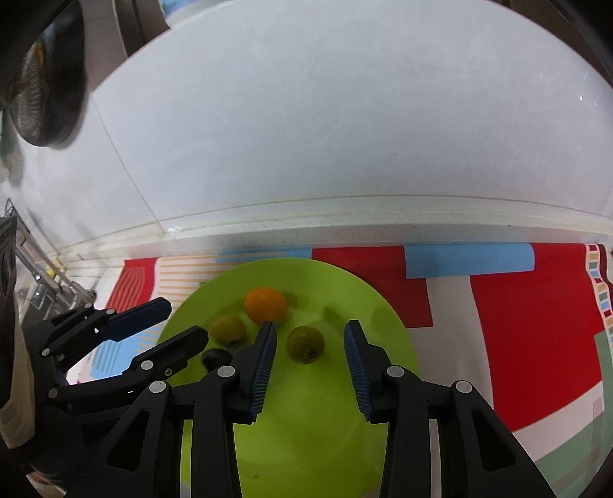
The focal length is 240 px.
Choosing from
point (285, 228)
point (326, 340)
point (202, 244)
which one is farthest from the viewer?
point (202, 244)

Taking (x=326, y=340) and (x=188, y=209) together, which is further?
(x=188, y=209)

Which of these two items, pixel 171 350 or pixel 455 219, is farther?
pixel 455 219

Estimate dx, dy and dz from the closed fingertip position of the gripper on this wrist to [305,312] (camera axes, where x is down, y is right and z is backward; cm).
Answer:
(0.4, -0.5, -6.4)

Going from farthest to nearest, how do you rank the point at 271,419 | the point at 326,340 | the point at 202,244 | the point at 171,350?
1. the point at 202,244
2. the point at 326,340
3. the point at 271,419
4. the point at 171,350

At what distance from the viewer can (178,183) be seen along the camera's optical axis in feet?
0.66

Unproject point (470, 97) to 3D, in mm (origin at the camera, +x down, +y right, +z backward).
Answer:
(-120, 115, -108)

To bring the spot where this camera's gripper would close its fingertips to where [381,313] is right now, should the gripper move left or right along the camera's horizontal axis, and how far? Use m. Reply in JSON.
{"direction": "right", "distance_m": 0.052}

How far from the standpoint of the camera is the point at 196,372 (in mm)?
171

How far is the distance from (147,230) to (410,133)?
31.4 centimetres

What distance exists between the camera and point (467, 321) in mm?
164

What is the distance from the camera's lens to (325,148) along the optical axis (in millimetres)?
166

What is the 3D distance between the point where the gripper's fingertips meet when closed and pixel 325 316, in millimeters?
58

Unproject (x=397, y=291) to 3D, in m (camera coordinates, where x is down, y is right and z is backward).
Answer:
(0.024, 0.075, -0.194)

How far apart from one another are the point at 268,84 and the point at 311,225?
0.13 meters

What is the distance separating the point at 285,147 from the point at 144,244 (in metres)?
0.23

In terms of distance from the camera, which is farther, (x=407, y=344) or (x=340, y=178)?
(x=340, y=178)

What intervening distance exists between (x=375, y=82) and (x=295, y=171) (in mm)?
97

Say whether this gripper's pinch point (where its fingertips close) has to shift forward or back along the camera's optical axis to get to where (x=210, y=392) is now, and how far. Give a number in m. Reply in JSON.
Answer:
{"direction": "back", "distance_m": 0.067}

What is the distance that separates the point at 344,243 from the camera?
8.54 inches

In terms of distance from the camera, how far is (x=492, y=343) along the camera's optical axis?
0.14 meters

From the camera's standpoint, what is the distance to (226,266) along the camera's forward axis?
23.6 cm

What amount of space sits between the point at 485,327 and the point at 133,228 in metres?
0.42

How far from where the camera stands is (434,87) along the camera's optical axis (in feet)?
0.37

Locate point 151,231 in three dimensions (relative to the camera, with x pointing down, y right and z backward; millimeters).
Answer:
(-42, -208, -256)

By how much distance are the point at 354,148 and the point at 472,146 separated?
0.10 metres

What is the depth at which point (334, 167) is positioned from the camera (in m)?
0.18
